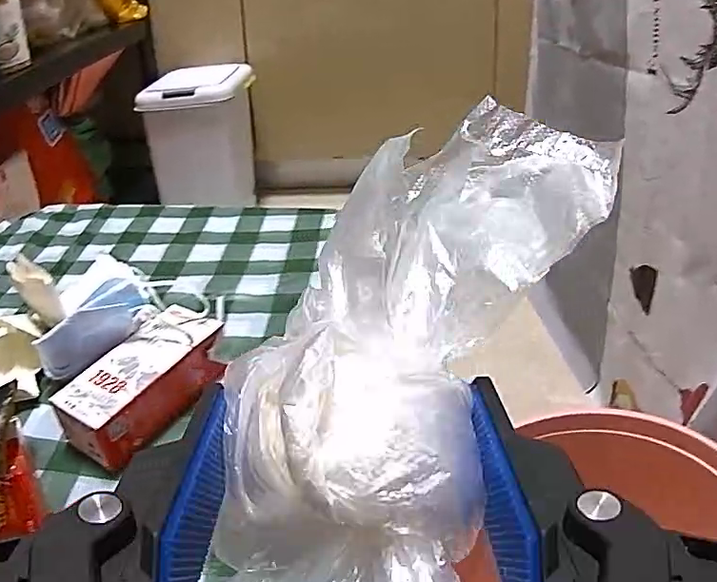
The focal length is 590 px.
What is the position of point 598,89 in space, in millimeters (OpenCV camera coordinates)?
(317, -260, 690)

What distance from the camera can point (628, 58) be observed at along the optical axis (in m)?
0.582

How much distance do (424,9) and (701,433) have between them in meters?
1.041

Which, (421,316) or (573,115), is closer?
(421,316)

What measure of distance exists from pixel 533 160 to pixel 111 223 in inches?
22.62

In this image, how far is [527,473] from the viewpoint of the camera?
0.086m

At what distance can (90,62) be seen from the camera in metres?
0.882

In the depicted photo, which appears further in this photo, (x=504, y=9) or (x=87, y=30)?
(x=504, y=9)

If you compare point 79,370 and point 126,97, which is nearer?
point 79,370

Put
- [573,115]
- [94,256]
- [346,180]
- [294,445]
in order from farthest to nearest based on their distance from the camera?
[346,180] → [573,115] → [94,256] → [294,445]

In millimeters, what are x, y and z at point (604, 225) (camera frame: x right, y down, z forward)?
(328, -84, 729)

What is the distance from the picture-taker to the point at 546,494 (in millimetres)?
81

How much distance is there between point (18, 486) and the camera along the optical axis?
0.275m

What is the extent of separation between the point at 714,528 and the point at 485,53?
1089mm

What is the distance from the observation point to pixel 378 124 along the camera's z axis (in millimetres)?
1298

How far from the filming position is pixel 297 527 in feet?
0.324

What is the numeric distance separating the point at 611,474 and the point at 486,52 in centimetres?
102.5

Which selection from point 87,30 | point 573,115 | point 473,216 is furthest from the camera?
point 87,30

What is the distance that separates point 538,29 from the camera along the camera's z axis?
1005 mm

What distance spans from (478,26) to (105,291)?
1061 millimetres

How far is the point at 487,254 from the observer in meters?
0.114

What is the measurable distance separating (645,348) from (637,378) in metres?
0.043

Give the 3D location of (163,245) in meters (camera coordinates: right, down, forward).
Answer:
(-0.195, -0.044, 0.562)
